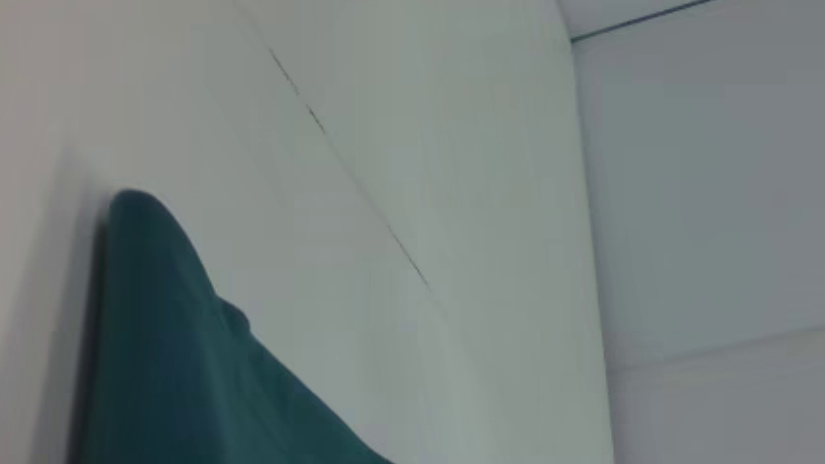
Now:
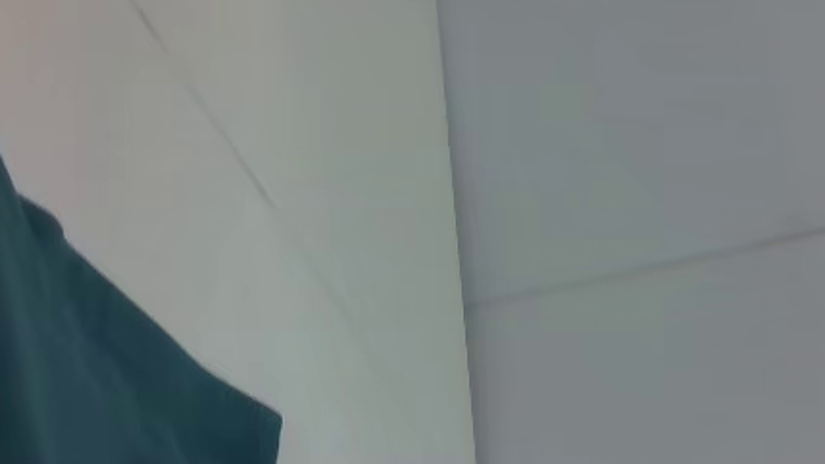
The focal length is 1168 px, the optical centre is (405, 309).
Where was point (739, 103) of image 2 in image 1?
out of view
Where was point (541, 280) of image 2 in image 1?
[684, 345]
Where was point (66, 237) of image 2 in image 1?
[251, 331]
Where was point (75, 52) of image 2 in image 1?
[257, 157]
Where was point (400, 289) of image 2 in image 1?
[545, 359]
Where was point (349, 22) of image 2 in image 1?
[493, 99]
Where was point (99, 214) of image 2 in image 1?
[277, 307]
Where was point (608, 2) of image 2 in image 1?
[749, 66]
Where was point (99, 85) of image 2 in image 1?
[276, 186]
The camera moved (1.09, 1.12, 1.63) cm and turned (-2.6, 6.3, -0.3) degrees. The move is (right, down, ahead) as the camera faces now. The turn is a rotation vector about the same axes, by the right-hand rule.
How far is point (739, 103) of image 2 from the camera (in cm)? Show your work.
Same point in image 1: out of view, so can't triangulate
Depth ≈ 103.4 cm
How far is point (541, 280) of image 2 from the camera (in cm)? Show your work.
Same point in image 1: (684, 345)
Lens distortion: small
Corrected for the turn = (684, 345) rotated by (2.6, -6.3, 0.3) degrees = (551, 293)
Shift in y = 293 − 280 = 13 px
Pixels from centre = 293 − 309 = -16 px
Depth = (focal length × move down − pixels from centre × move ahead) ÷ shift = (1168 × 1.12 − (-16) × 1.63) ÷ 13 = (1308.16 − (-26.08)) ÷ 13 = 1334.24 ÷ 13 = 102.6 cm
